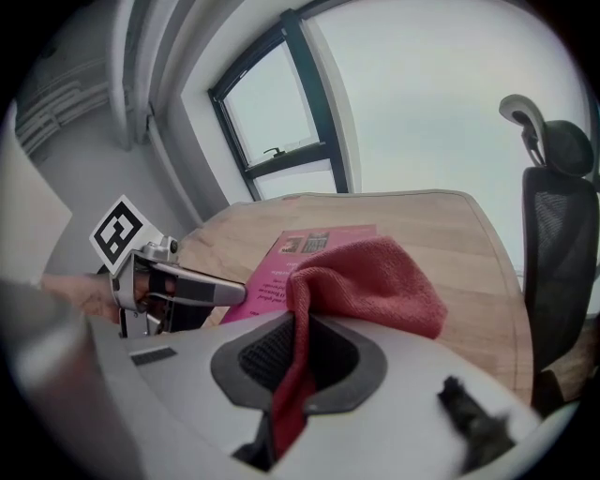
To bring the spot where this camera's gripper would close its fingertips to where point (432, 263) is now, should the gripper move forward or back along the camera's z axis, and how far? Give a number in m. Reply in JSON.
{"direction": "forward", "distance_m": 0.068}

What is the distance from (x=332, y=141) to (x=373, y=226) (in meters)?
0.71

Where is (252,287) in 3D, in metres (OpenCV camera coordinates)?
(-0.062, 0.060, 0.165)

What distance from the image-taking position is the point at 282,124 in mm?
831

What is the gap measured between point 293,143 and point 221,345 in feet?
3.68

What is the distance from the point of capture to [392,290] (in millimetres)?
87

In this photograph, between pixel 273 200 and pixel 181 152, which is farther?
pixel 181 152

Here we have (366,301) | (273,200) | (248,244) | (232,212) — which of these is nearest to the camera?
(366,301)

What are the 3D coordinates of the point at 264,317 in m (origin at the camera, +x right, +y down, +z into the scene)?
(-0.026, 0.054, 0.088)

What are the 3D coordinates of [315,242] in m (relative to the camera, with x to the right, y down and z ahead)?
(0.018, 0.005, 0.199)

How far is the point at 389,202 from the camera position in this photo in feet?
1.18

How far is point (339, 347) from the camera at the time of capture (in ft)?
0.21

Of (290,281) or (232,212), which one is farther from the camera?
(232,212)

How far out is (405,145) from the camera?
0.56 m

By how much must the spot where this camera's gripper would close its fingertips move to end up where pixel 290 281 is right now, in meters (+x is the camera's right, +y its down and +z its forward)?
(-0.002, -0.022, -0.008)

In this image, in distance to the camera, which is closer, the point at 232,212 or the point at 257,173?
the point at 232,212

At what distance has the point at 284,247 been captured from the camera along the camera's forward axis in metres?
0.21

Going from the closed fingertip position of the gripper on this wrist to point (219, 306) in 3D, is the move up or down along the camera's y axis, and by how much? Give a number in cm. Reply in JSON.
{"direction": "down", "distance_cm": 1.9}

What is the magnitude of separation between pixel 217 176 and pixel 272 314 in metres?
1.33

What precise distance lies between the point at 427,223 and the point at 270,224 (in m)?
0.44

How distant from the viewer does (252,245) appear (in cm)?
40.1

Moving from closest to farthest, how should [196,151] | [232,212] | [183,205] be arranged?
[232,212]
[196,151]
[183,205]

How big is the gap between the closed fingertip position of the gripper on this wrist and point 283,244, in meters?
0.13

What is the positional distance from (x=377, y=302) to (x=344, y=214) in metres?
0.32

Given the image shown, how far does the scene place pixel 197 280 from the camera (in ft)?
0.39

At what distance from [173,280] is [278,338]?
0.12m

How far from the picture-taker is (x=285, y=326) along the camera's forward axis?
8.2 cm
